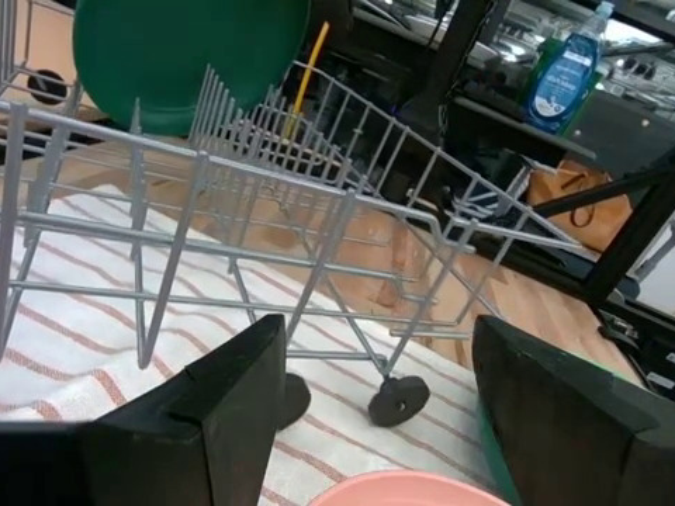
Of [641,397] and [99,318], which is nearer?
[641,397]

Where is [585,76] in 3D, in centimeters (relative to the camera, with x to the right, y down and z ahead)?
(53.9, -38.4, 99.6)

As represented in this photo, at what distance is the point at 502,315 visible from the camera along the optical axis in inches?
22.14

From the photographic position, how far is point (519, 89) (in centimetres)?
107.6

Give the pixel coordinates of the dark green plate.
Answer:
[190,58]

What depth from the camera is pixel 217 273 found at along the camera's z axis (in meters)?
0.39

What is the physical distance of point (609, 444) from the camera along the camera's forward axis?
0.06 metres

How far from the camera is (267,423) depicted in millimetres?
89

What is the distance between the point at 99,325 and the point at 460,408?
0.27 meters

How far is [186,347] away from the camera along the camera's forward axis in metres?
0.30

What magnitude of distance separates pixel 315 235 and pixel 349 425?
27.1 cm

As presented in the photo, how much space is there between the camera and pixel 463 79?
1.02 meters

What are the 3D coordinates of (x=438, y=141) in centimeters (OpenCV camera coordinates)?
(15.0, -16.8, 68.6)

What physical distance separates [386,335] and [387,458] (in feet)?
0.45

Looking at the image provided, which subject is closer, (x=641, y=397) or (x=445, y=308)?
(x=641, y=397)

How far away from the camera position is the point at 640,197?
29.54 inches

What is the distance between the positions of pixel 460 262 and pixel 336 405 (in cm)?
40.8

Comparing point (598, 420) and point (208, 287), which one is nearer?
point (598, 420)
